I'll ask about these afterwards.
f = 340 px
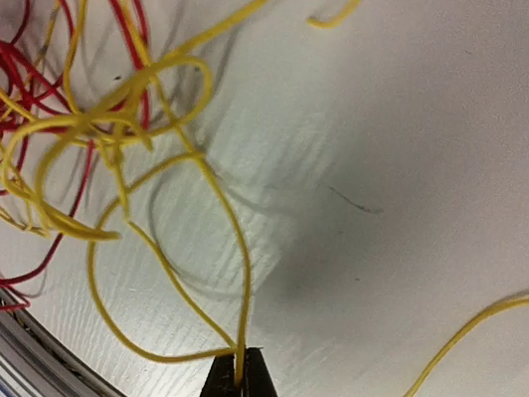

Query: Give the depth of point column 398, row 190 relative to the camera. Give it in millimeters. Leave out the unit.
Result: 82
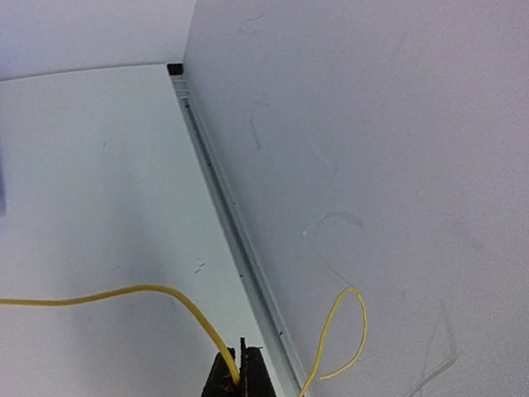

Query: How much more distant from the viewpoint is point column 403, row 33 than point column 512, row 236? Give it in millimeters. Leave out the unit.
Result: 42
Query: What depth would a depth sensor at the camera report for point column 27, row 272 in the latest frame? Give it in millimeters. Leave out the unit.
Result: 337
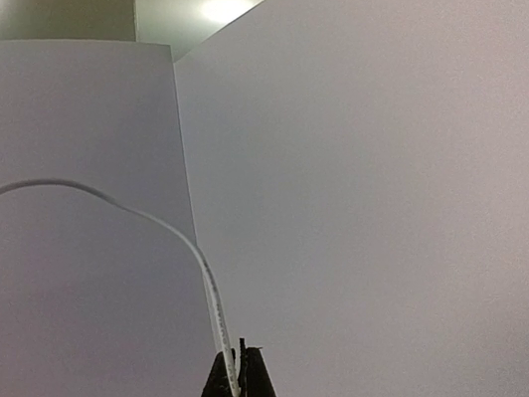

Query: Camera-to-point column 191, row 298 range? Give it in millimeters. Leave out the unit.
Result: 731
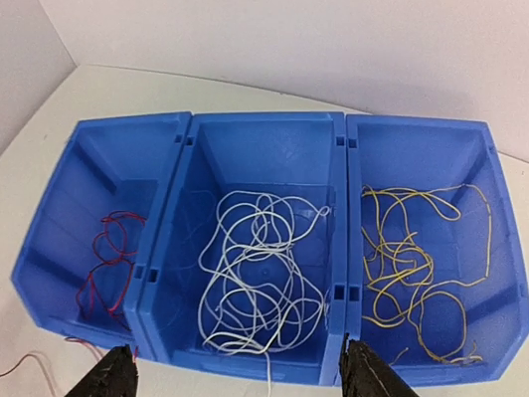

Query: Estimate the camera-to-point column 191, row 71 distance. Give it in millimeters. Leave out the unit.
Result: 539
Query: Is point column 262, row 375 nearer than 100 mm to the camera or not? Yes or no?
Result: No.
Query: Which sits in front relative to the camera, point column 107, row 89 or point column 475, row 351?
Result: point column 475, row 351
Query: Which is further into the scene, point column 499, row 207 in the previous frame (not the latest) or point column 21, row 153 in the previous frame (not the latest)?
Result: point column 21, row 153 in the previous frame (not the latest)
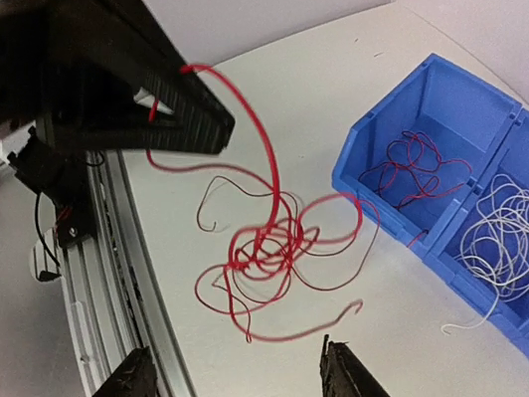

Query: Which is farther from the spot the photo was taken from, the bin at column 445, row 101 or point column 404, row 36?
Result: point column 404, row 36
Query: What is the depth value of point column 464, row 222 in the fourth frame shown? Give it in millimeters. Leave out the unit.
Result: 326
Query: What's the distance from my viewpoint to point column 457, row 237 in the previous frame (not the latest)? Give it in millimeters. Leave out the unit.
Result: 344
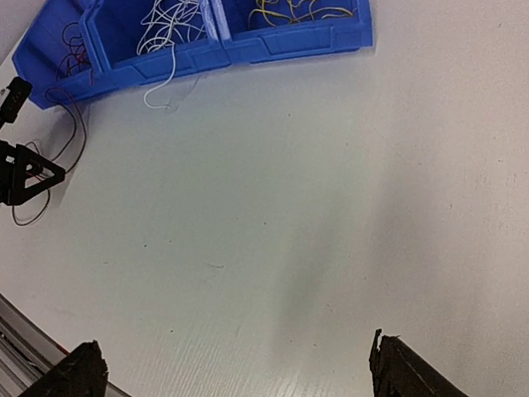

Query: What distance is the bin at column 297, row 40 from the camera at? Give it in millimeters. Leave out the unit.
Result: 319
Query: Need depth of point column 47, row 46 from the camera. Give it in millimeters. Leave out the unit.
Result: 410
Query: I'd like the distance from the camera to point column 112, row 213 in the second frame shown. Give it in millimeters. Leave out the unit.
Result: 420
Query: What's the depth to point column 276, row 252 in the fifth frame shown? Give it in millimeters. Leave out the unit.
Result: 437
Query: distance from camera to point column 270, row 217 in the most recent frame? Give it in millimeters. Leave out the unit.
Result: 302
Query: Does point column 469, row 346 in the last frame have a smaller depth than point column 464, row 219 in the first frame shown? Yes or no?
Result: No.
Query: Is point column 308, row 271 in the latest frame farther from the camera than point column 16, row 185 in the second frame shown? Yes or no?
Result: No.
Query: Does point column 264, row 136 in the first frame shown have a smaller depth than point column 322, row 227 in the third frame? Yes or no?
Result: Yes.
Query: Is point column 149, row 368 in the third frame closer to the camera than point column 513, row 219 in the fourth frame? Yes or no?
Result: No.
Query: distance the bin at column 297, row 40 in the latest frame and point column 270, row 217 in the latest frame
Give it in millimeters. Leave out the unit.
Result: 179
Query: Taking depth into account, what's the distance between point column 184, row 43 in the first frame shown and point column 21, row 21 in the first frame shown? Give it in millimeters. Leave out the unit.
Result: 76
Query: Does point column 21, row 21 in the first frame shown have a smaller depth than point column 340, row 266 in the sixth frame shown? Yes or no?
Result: Yes.
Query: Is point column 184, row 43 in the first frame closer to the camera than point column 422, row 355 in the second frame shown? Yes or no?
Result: Yes.
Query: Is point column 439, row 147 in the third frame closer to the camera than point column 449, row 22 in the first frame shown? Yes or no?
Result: No.
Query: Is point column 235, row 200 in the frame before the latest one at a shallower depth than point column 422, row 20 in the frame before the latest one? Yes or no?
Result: Yes.
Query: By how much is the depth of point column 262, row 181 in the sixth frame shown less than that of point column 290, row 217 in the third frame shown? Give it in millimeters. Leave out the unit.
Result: 216
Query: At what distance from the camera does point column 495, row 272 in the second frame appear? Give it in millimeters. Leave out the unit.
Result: 185
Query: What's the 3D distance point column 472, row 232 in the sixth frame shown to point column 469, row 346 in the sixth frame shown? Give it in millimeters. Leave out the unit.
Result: 94
